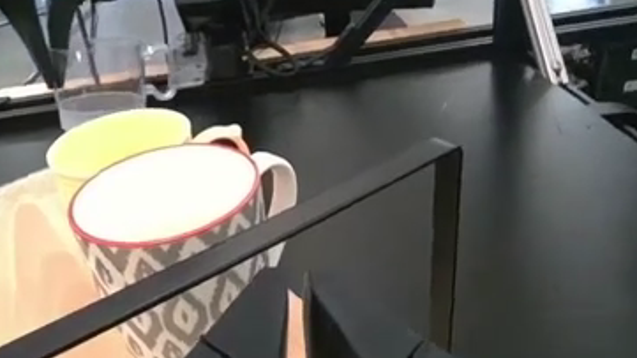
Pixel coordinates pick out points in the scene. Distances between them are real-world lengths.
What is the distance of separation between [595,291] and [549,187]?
0.414 feet

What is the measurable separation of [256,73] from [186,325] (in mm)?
575

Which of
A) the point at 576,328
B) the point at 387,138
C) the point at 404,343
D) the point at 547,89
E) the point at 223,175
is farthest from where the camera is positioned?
the point at 547,89

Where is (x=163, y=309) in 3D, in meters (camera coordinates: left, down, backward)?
(0.064, 0.054, -0.226)

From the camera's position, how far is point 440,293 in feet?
0.742

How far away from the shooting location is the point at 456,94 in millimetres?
673

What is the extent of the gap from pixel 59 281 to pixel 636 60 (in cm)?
77.3

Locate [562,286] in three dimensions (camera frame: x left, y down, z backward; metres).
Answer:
(-0.156, 0.070, -0.390)

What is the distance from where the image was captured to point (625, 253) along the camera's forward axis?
0.414 metres

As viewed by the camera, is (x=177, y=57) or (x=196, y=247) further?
(x=177, y=57)

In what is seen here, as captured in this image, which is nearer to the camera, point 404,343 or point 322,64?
point 404,343

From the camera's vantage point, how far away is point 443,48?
2.584 ft

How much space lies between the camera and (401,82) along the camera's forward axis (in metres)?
0.722

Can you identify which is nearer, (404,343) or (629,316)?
(404,343)

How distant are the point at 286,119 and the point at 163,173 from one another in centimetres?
41.3

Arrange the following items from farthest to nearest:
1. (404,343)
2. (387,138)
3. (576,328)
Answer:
1. (387,138)
2. (576,328)
3. (404,343)

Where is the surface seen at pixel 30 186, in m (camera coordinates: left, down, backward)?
(0.256, 0.006, -0.479)

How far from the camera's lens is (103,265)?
0.221 metres

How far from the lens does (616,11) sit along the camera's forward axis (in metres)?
0.833

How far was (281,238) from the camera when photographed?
159 mm

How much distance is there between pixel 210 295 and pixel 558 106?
0.497 metres

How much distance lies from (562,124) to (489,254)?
22.5 centimetres

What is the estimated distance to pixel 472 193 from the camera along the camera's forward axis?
0.496m
